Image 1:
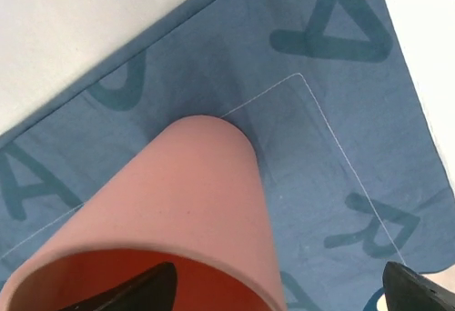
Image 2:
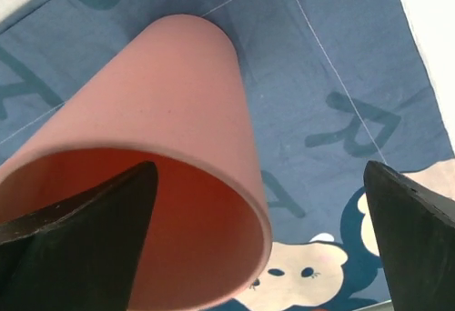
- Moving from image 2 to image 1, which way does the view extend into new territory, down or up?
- Up
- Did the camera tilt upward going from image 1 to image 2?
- No
